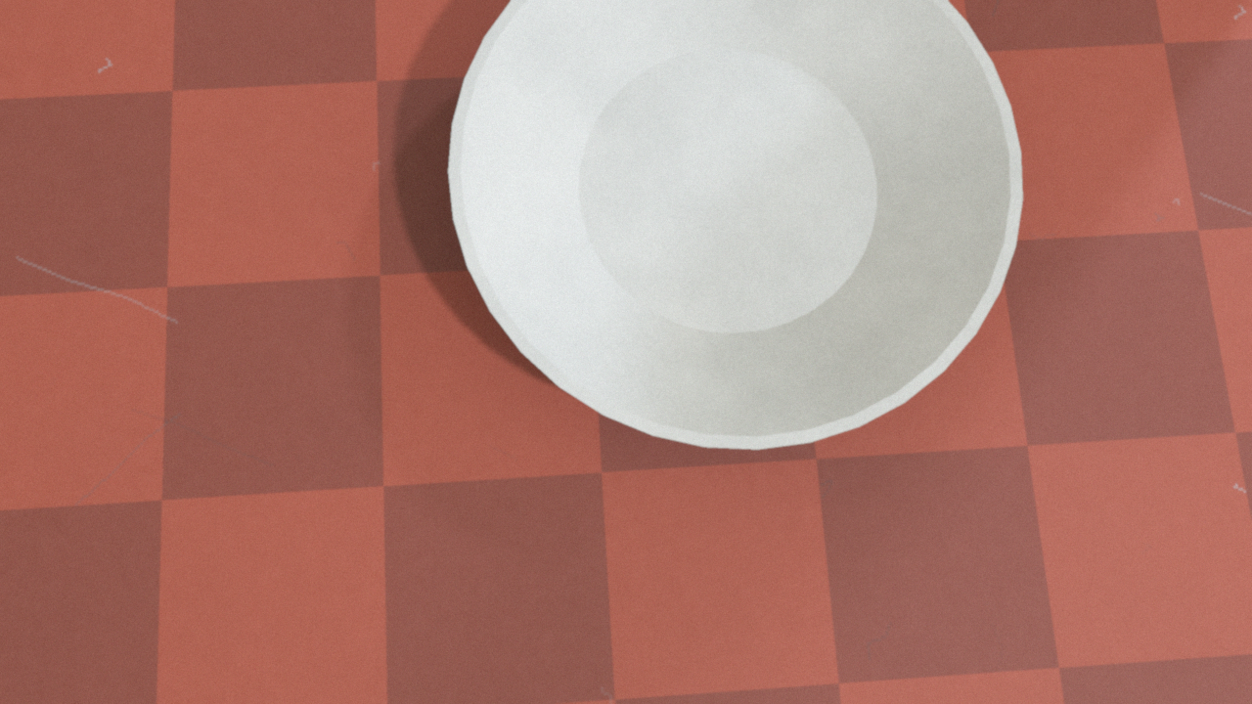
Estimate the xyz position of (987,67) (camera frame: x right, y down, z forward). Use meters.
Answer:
(0.093, -0.073, 0.245)

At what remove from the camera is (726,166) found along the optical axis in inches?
10.11

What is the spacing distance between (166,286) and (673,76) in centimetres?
14.6

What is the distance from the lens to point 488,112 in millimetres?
242

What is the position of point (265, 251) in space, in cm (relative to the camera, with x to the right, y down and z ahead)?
(-9.6, -2.7, 25.3)

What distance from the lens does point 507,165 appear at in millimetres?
244

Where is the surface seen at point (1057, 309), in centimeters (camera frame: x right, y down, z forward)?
(11.6, -1.1, 25.6)

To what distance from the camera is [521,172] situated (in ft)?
0.808

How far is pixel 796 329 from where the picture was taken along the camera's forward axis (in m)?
0.247

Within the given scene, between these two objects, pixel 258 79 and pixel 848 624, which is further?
pixel 258 79

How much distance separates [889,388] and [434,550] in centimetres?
11.9

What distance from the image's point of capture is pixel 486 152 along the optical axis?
0.241 m

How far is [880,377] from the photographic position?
0.232 m

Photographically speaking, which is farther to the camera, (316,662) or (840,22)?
(840,22)

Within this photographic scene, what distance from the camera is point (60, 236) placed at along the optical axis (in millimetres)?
253

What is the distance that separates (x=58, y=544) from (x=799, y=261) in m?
0.201

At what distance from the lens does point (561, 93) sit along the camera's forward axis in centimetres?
25.3

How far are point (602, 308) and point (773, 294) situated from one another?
45 mm

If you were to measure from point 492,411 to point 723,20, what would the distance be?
123mm

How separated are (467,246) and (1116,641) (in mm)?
190
